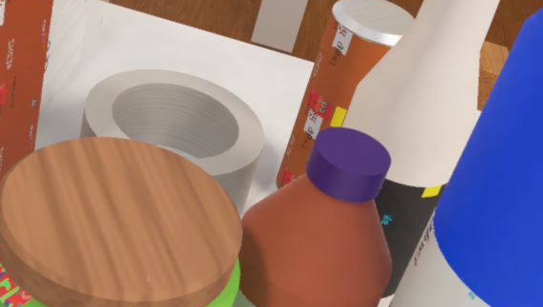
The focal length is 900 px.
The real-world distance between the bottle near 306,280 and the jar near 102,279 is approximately ninety-nine millimetres.
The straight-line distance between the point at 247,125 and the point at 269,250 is two hundred seven millimetres.
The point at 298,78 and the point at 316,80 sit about one hundred eighty-one millimetres from each other.
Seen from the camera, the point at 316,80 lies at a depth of five hundred twenty-four millimetres.
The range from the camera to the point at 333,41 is five hundred six millimetres.
